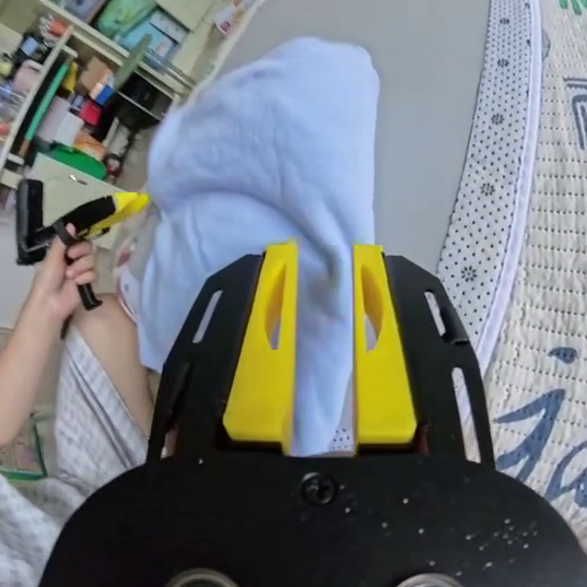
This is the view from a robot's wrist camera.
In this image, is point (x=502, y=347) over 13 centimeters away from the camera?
yes

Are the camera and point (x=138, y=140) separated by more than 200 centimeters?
yes

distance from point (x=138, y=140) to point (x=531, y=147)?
323.5 centimeters

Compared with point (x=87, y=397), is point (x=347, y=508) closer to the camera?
yes

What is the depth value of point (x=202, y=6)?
204.1 centimeters

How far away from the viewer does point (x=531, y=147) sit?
20.7 centimeters

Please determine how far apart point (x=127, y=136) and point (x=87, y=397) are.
299.6 centimeters

